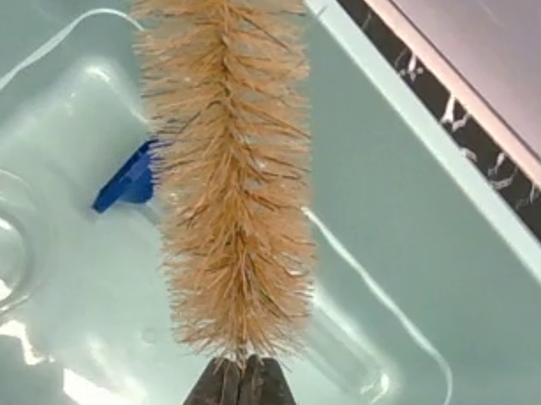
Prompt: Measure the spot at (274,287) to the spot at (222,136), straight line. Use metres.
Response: 0.026 m

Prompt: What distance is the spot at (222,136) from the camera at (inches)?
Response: 4.7 in

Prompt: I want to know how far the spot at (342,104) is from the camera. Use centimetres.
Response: 30.3 cm

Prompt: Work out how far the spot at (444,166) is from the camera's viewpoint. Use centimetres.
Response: 28.4 cm

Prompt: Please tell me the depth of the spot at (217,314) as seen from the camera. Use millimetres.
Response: 126 mm

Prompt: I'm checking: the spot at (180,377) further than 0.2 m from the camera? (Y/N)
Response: Y

